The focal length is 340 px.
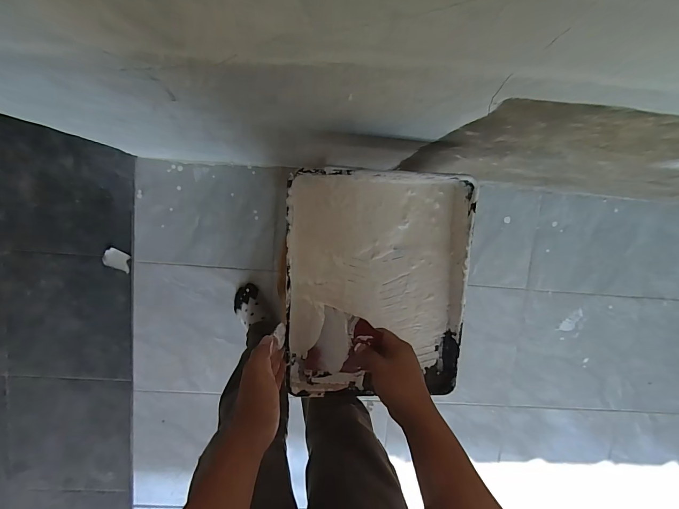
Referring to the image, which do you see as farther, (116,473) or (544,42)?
(116,473)

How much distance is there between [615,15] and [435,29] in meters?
0.088

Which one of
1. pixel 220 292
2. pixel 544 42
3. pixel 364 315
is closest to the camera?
pixel 544 42

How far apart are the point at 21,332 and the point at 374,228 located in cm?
115.2

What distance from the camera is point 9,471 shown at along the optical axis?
1066 millimetres

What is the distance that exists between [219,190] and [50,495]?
1.136 m

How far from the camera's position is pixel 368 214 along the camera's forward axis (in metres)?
0.537

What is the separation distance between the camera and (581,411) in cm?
111.4

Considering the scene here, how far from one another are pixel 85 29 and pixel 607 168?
0.696 metres

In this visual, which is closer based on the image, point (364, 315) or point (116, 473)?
point (364, 315)

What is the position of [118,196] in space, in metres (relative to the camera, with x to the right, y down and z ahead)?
(-0.649, -0.170, 0.996)

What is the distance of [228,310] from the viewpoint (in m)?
1.002

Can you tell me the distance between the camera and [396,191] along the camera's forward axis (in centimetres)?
53.3

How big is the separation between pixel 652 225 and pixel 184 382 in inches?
58.97

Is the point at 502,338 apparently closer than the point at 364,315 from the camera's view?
No

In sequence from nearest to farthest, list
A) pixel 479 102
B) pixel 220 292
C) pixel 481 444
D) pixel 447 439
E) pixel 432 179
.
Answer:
pixel 479 102
pixel 447 439
pixel 432 179
pixel 220 292
pixel 481 444

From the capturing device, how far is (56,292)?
39.46 inches

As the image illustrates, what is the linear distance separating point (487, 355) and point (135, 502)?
1.180m

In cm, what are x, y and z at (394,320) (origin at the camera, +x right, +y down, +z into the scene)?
(9.1, 11.0, 56.3)

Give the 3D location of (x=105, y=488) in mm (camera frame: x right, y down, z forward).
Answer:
(-776, 780, 1126)

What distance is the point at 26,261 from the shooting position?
98.7 centimetres

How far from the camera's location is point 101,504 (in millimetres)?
1123

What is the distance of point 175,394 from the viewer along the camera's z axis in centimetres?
104.3
